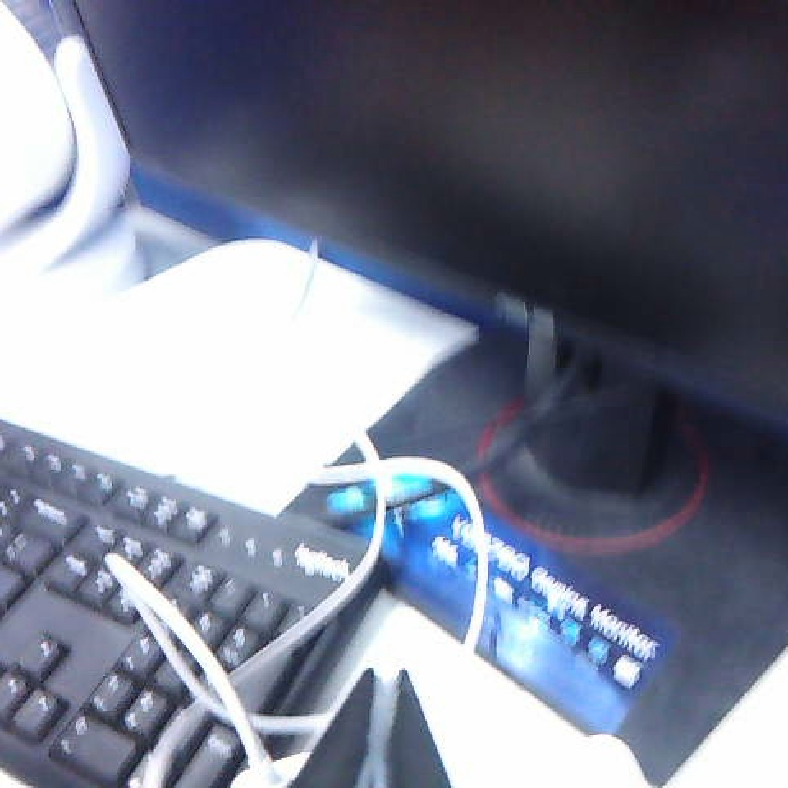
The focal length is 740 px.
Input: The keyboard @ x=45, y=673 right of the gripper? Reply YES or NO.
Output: NO.
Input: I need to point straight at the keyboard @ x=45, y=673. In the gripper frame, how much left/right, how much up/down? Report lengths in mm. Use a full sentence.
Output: It's 166 mm to the left and 184 mm down in the gripper's frame.
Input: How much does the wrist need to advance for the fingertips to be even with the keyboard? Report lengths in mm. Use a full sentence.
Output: The along-axis distance from the fingertips to the keyboard works out to 141 mm.
